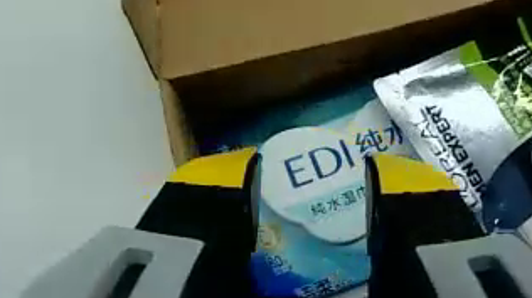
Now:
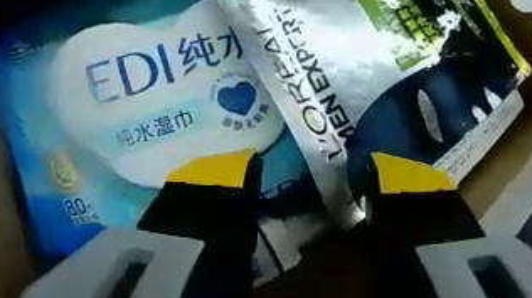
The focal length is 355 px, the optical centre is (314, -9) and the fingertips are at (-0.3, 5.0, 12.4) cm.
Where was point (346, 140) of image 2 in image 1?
[481, 194]
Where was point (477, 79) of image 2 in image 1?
out of view
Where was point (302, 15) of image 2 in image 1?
[444, 107]
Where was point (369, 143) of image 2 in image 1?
[499, 195]
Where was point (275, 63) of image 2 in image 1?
[429, 145]
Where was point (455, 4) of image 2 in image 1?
out of view
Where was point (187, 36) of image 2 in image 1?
[361, 131]
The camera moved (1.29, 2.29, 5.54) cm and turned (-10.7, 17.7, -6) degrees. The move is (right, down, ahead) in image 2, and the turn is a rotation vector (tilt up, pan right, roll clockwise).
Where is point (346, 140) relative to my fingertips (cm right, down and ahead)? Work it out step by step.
In image 1: (481, 194)
Lens distortion: too large to triangulate
Estimated depth: about 12.8 cm
Right of the camera: about 1.2 cm
Down from the camera: about 5.7 cm
Offset = (right, down, depth) - fingertips = (1.2, 5.7, 12.8) - (-0.3, 5.0, 12.4) = (1.5, 0.7, 0.4) cm
Between the fingers? yes
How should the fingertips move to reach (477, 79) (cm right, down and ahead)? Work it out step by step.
In image 1: out of view, so can't triangulate
Estimated depth: about 17.0 cm
Right of the camera: about 8.6 cm
Down from the camera: about 4.7 cm
Offset = (right, down, depth) - fingertips = (8.6, 4.7, 17.0) - (-0.3, 5.0, 12.4) = (8.9, -0.3, 4.6) cm
Between the fingers? no
